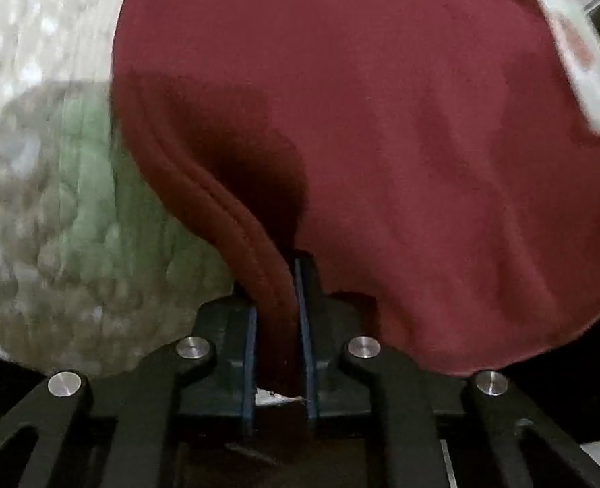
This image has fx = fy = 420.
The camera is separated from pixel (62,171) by twelve centimetres.
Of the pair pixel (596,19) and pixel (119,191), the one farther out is pixel (596,19).
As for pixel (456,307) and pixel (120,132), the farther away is pixel (456,307).
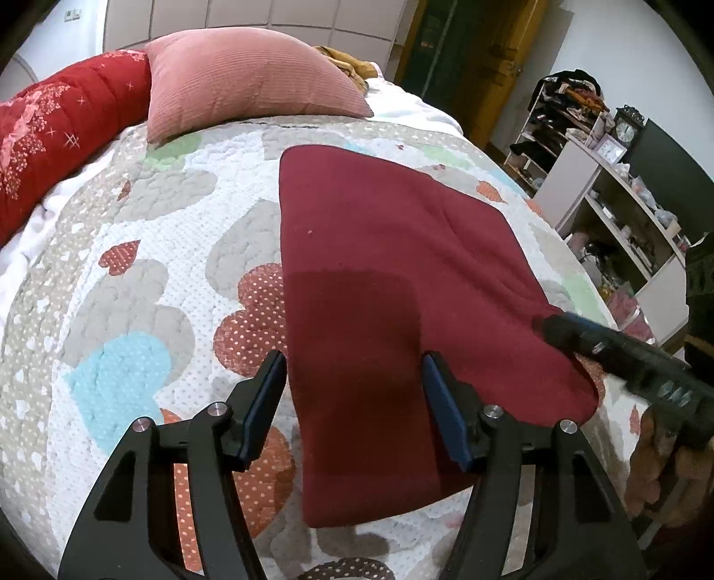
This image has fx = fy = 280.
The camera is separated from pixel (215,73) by twenty-five centimetres.
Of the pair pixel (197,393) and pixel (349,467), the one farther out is pixel (197,393).
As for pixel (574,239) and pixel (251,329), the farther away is pixel (574,239).
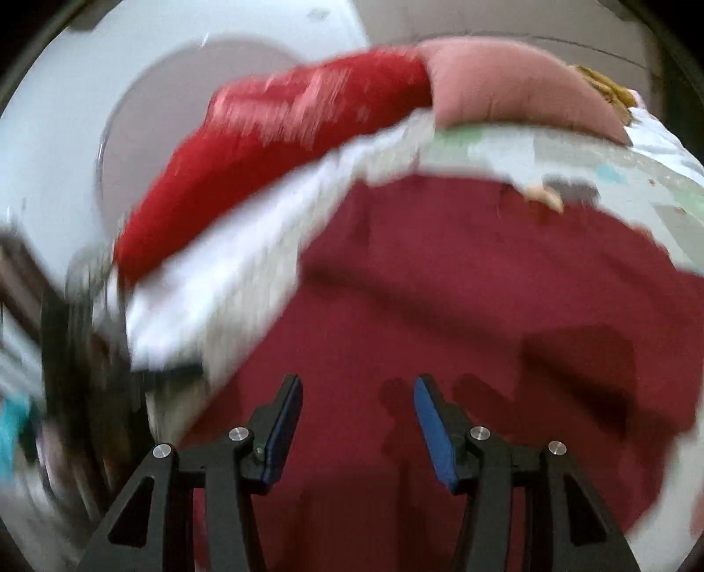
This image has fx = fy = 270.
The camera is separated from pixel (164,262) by forty-one centimetres.
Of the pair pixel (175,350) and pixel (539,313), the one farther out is pixel (175,350).
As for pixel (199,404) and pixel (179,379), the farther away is pixel (199,404).
